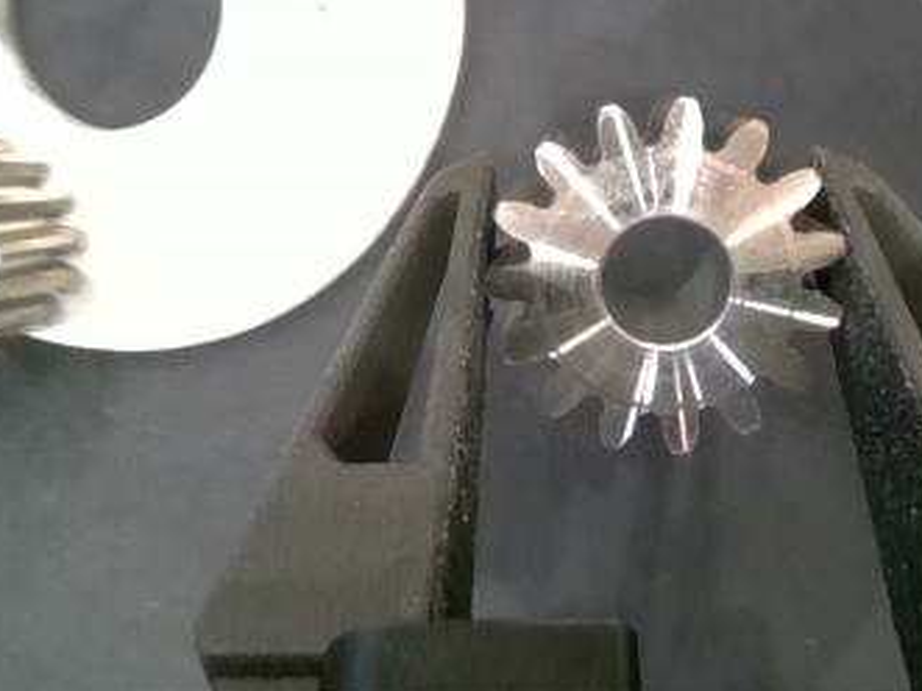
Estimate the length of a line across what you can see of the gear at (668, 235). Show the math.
Real size: about 3.6 cm
Edges: (655, 414), (678, 100)
Apparent size = sqrt((678 - 655)^2 + (414 - 100)^2) = 315 px
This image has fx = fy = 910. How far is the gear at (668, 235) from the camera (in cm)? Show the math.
Distance from the camera = focal length * real size / apparent size = 910 * 3.6 / 315 = 10.4 cm
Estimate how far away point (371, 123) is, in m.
0.17
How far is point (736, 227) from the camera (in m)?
0.10
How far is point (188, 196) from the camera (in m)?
0.18
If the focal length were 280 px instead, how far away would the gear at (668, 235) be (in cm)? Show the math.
Distance from the camera = focal length * real size / apparent size = 280 * 3.6 / 315 = 3.2 cm
